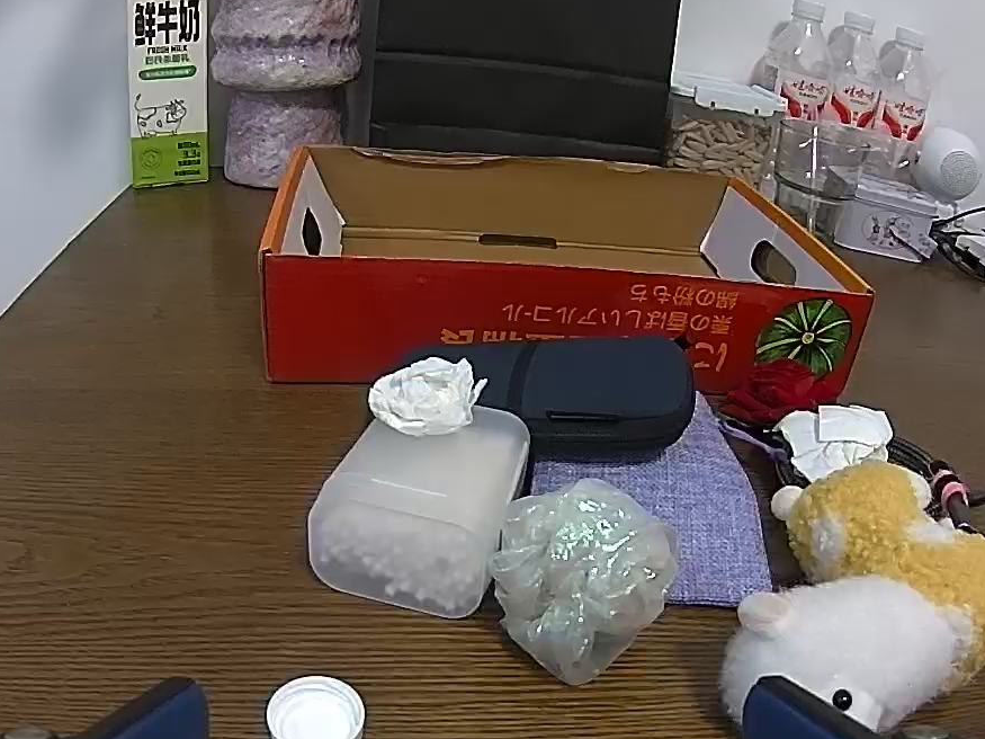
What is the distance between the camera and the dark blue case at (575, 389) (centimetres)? In this image, the depth of the dark blue case at (575, 389) is roughly 35.4 cm.
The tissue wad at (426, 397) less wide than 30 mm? Nope
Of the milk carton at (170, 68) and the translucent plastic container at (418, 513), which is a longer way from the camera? Seen from the camera, of the milk carton at (170, 68) and the translucent plastic container at (418, 513) the further one is the milk carton.
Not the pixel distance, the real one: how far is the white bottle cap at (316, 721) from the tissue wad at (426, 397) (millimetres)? From the white bottle cap at (316, 721) to the tissue wad at (426, 397) it is 128 mm.
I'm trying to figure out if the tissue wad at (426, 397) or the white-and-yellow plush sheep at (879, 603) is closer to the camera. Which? Of the tissue wad at (426, 397) and the white-and-yellow plush sheep at (879, 603), the one in front from the camera's view is the white-and-yellow plush sheep.
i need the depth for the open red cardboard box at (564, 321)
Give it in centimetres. From the viewpoint of this photo, the open red cardboard box at (564, 321) is 42.0 cm away.
